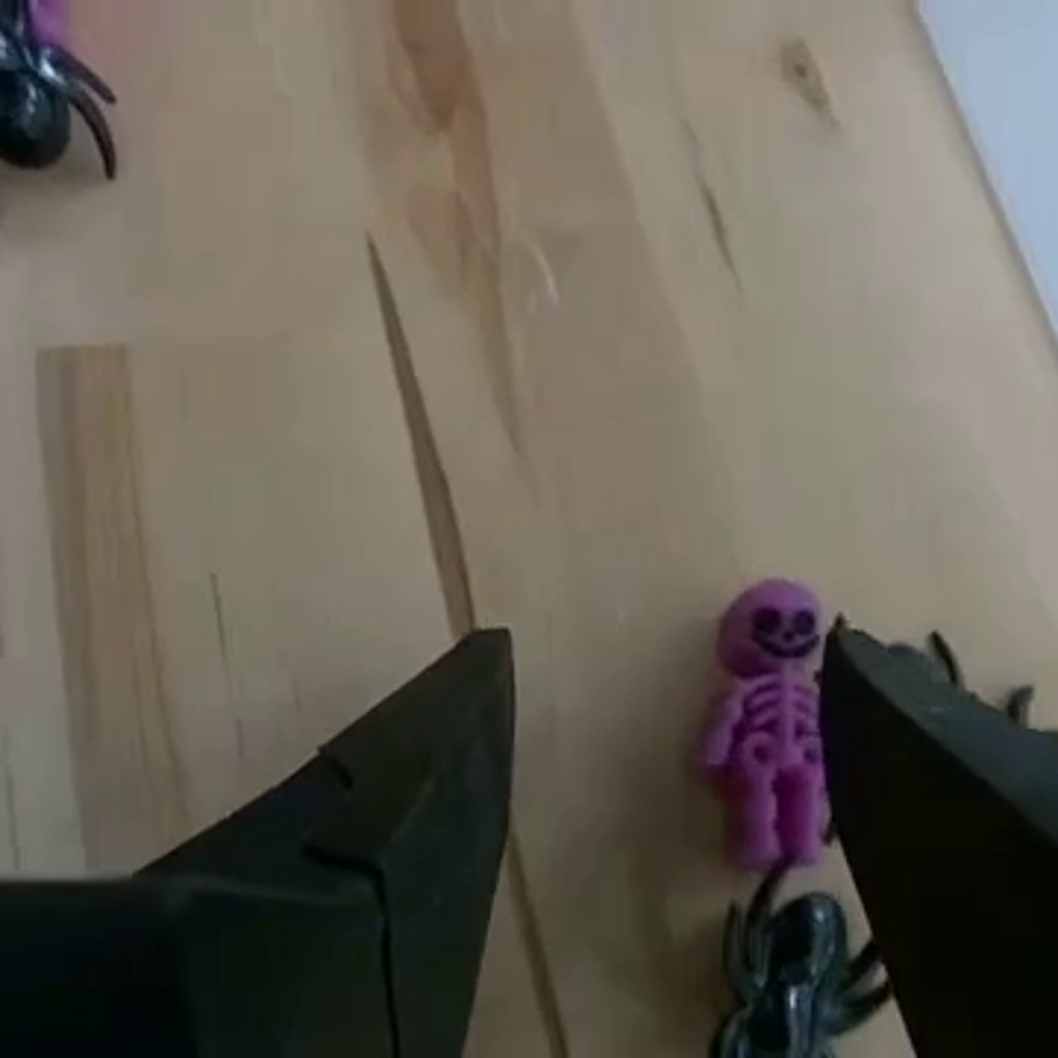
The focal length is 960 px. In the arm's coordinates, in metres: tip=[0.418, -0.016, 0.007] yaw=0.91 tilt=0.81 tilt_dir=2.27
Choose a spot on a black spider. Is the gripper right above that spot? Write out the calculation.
Black spider: at (794, 956)
Where the gripper would land: (654, 718)
Offset right in the picture ≈ 0.015 m
Offset up in the picture ≈ -0.028 m
Picture right, in the arm's axes = (cos(yaw), sin(yaw)) = (cos(0.91), sin(0.91)) = (0.614, 0.790)
Picture up, in the arm's axes = (-sin(yaw), cos(yaw)) = (-0.790, 0.614)
Move = offset right * picture right + offset up * picture up = 0.015 * (0.614, 0.790) + (-0.028) * (-0.790, 0.614) = (0.031, -0.005) m
New position = tip + move = (0.418, -0.016) + (0.031, -0.005) = (0.449, -0.021) m
Distance to move = sqrt(0.031^2 + (-0.005)^2) = 0.031 m
Lined up (within 0.02 m)? 0.031 >= 0.02, so no
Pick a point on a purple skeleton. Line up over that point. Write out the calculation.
Purple skeleton: at (765, 721)
Where the gripper would land: (654, 718)
Offset right in the picture ≈ 0.011 m
Offset up in the picture ≈ -0.001 m
Picture right, in the arm's axes = (cos(yaw), sin(yaw)) = (cos(0.91), sin(0.91)) = (0.614, 0.790)
Picture up, in the arm's axes = (-sin(yaw), cos(yaw)) = (-0.790, 0.614)
Move = offset right * picture right + offset up * picture up = 0.011 * (0.614, 0.790) + (-0.001) * (-0.790, 0.614) = (0.008, 0.008) m
New position = tip + move = (0.418, -0.016) + (0.008, 0.008) = (0.426, -0.008) m
Distance to move = sqrt(0.008^2 + 0.008^2) = 0.011 m
Lined up before the move (within 0.02 m)? 0.011 < 0.02, so yes
